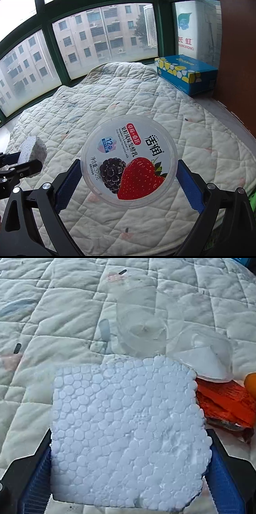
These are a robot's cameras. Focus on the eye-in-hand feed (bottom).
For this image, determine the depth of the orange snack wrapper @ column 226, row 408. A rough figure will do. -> 22 centimetres.
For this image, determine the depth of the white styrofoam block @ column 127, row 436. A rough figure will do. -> 10 centimetres.
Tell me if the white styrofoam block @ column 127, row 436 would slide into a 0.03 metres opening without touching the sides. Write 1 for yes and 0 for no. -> 0
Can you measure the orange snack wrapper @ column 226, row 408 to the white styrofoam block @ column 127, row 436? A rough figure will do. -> 15 centimetres.
